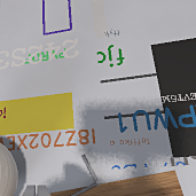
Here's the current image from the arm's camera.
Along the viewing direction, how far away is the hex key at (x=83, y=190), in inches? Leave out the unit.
8.8

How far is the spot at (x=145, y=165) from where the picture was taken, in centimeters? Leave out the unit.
23.3

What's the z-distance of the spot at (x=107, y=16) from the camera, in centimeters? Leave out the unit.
29.2

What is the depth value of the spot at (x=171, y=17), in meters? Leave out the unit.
0.284

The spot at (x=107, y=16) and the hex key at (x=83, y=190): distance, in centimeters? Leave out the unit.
17.4

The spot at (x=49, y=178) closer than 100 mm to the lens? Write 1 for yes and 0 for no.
0

